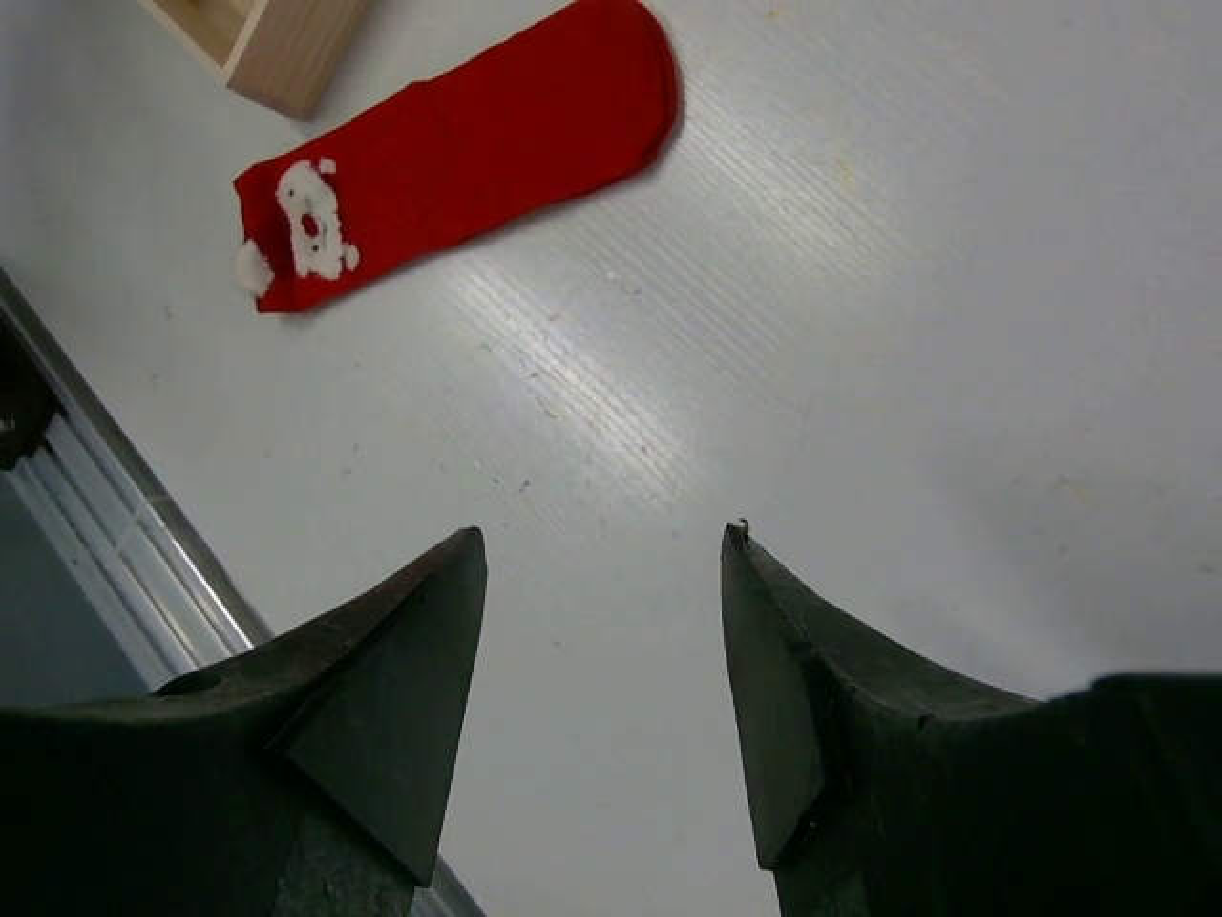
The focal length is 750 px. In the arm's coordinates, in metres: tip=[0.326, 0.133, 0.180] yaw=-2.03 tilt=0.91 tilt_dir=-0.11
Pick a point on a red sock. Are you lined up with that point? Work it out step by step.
Red sock: pixel (562, 109)
Spot straight below the gripper: (784, 486)
Offset right in the image: about -0.095 m
Offset up in the image: about 0.161 m
Image right, in the arm's axes = (cos(yaw), sin(yaw)) = (cos(-2.03), sin(-2.03)) = (-0.443, -0.896)
Image up, in the arm's axes = (-sin(yaw), cos(yaw)) = (0.896, -0.443)
Move = offset right * image right + offset up * image up = -0.095 * (-0.443, -0.896) + 0.161 * (0.896, -0.443) = (0.186, 0.014) m
Goal = tip + move = (0.326, 0.133) + (0.186, 0.014) = (0.512, 0.147) m
Length of the move = sqrt(0.186^2 + 0.014^2) = 0.187 m
Lined up (within 0.02 m)? 0.187 >= 0.02, so no
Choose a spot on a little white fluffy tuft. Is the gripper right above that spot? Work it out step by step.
Little white fluffy tuft: pixel (252, 272)
Spot straight below the gripper: (784, 486)
Offset right in the image: about -0.270 m
Offset up in the image: about 0.103 m
Image right, in the arm's axes = (cos(yaw), sin(yaw)) = (cos(-2.03), sin(-2.03)) = (-0.443, -0.896)
Image up, in the arm's axes = (-sin(yaw), cos(yaw)) = (0.896, -0.443)
Move = offset right * image right + offset up * image up = -0.270 * (-0.443, -0.896) + 0.103 * (0.896, -0.443) = (0.212, 0.196) m
Goal = tip + move = (0.326, 0.133) + (0.212, 0.196) = (0.538, 0.329) m
Length of the move = sqrt(0.212^2 + 0.196^2) = 0.289 m
Lined up (within 0.02 m)? 0.289 >= 0.02, so no
